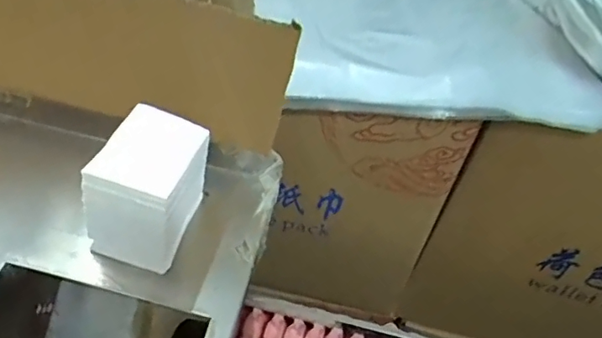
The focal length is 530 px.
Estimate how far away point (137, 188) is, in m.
0.407
